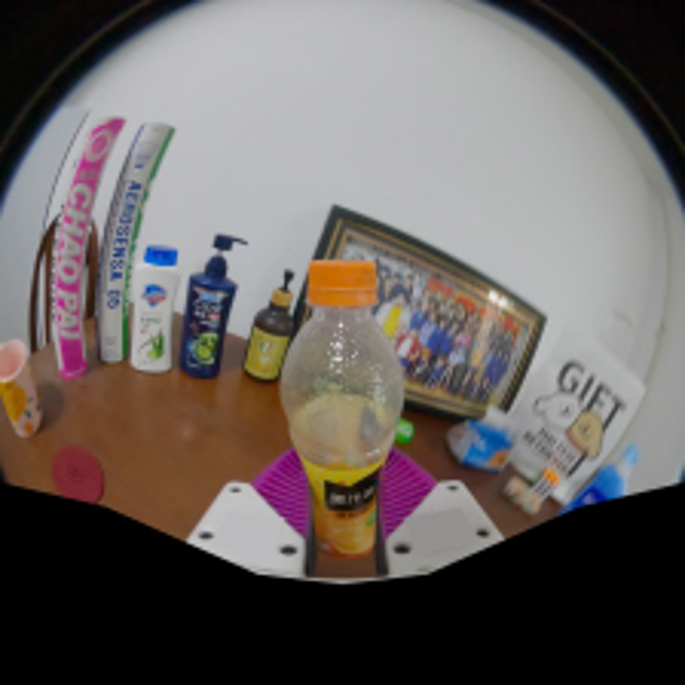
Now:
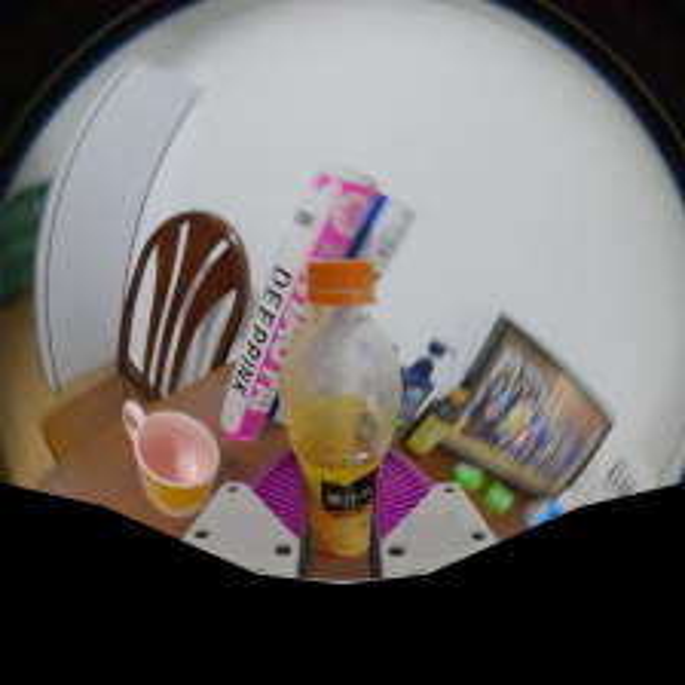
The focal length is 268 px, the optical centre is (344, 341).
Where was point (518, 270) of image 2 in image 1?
[349, 162]
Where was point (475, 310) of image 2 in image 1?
[304, 214]
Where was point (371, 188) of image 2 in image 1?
[116, 120]
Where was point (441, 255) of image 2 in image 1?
[259, 170]
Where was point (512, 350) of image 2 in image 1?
[353, 242]
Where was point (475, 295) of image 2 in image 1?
[301, 198]
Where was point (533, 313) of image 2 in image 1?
[379, 202]
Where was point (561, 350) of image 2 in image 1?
[432, 238]
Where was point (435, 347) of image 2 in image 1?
[219, 240]
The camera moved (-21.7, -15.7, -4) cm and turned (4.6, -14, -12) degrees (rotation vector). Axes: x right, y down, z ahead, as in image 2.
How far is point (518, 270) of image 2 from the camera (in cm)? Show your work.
Same point in image 1: (349, 162)
Lens distortion: too large to triangulate
Estimated depth ≈ 53.5 cm
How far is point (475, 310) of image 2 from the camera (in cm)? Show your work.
Same point in image 1: (304, 214)
Lens distortion: too large to triangulate
Estimated depth ≈ 59.3 cm
